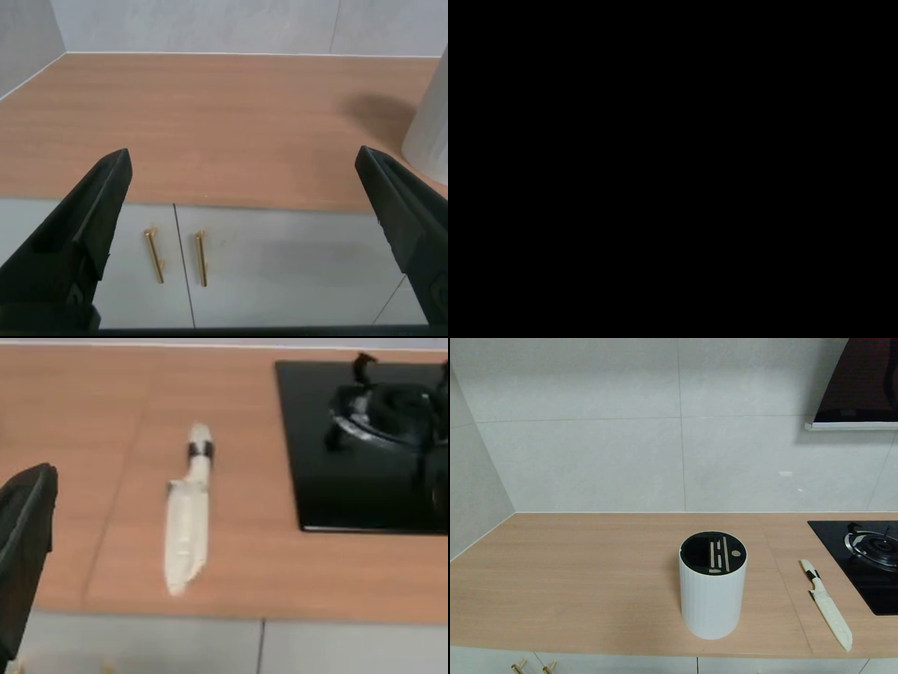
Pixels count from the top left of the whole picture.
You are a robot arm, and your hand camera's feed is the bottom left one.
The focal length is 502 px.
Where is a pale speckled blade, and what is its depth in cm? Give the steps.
Position in the image: (188, 509)
Edges: (167, 508), (208, 511)
Span in pixels = sqrt((208 - 167)^2 + (511 - 508)^2) = 41 px
Real span ≈ 4.1 cm
Distance = focal length * real span / span in pixels = 502 * 4.1 / 41 = 50.2 cm
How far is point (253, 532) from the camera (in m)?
0.492
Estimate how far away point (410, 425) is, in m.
0.636
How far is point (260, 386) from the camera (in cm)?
76.0
